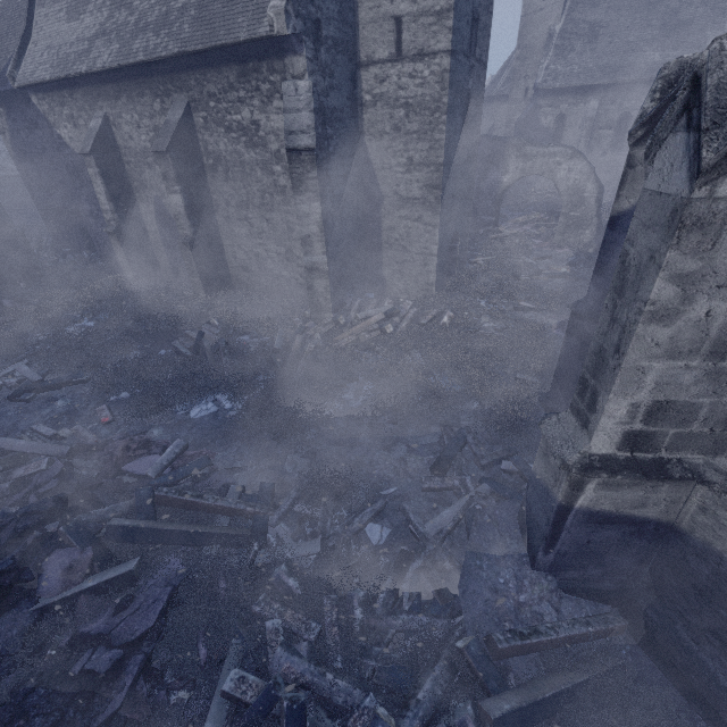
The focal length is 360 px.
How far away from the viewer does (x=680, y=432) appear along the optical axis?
3.16 metres

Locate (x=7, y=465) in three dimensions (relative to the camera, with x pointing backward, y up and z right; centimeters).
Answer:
(-611, -171, -598)

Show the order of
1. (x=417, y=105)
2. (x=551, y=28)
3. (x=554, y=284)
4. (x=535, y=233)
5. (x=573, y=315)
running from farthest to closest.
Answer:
1. (x=551, y=28)
2. (x=535, y=233)
3. (x=554, y=284)
4. (x=417, y=105)
5. (x=573, y=315)

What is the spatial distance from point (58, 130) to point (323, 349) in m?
14.6

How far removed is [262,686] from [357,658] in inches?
39.9

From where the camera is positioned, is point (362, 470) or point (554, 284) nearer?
point (362, 470)

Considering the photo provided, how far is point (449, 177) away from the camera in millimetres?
10648

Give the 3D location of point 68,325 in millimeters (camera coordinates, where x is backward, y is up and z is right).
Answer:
(-10922, 1143, -8857)

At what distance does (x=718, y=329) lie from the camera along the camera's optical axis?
2.63 meters

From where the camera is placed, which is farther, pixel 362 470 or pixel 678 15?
pixel 678 15

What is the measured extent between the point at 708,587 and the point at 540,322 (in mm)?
7246

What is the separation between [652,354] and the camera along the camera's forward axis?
2.79 meters

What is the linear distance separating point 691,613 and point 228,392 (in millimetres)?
7820

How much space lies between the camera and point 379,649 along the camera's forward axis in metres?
4.09

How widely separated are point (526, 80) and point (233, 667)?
4113 cm

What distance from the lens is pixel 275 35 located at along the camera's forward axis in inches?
305

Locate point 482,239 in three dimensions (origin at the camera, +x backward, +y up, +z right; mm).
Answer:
(-17859, 6111, 5832)

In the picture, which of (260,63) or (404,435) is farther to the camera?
(260,63)

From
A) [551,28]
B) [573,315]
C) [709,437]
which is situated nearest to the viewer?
[709,437]

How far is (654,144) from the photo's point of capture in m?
2.45

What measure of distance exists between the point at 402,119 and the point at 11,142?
65.3 feet

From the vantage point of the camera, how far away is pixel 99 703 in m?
3.47

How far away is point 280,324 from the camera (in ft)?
35.6
